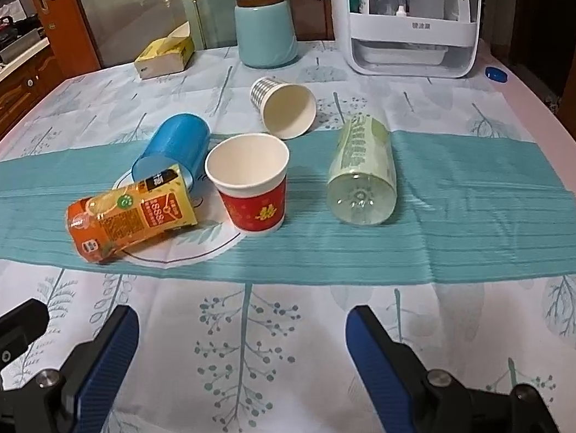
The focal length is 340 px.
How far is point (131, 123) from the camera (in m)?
0.512
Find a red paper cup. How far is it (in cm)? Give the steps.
Pixel: (245, 167)
Endpoints: (241, 230), (248, 134)
Size in pixels = √((248 - 241)² + (230 - 134)²) = 96 px
True size ≈ 8.7 cm
Distance = focal length · true size / size in pixels = 340 · 8.7 / 96 = 30.8 cm
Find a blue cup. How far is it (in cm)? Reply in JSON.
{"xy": [181, 139], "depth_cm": 34.9}
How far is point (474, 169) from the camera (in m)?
0.324
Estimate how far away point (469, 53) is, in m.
0.425
